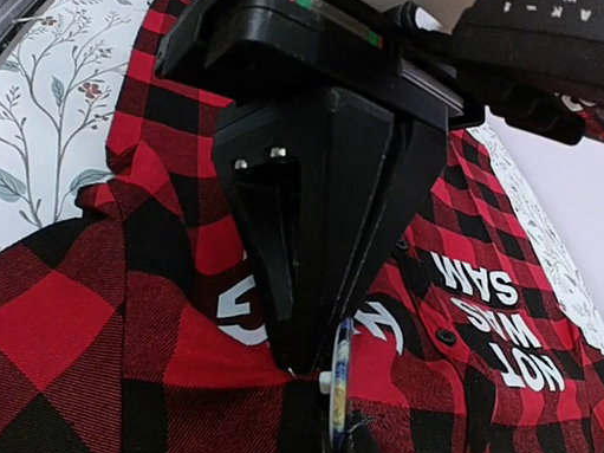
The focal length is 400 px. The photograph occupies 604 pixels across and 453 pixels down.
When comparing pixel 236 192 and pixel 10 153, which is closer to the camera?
pixel 236 192

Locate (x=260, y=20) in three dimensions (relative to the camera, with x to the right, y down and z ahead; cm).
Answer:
(-0.9, -4.1, 7.3)

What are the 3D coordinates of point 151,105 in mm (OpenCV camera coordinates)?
(-99, -77, 242)

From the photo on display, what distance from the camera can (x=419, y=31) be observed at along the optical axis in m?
0.098

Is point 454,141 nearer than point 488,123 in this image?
Yes

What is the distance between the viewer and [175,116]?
248 millimetres

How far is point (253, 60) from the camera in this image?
0.264 feet

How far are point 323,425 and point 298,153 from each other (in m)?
0.064

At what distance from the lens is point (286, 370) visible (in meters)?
0.122

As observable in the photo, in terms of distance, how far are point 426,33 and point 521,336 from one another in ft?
0.899

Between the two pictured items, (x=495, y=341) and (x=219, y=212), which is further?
(x=495, y=341)

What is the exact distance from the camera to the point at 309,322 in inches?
4.07

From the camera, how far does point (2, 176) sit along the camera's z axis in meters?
0.159

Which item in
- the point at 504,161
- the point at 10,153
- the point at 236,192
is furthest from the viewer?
the point at 504,161

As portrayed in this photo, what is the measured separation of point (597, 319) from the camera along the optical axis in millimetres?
442

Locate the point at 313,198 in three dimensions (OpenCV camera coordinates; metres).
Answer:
(0.003, -0.007, 0.094)

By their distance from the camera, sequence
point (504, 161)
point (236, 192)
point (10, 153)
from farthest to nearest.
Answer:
point (504, 161)
point (10, 153)
point (236, 192)

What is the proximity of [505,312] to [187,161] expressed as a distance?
265 millimetres

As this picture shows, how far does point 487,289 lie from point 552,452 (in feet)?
0.476

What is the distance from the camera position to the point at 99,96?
22.5cm

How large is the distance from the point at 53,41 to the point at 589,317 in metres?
0.641

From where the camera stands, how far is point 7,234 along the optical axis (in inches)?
5.77

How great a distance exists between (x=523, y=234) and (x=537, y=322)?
0.156 meters
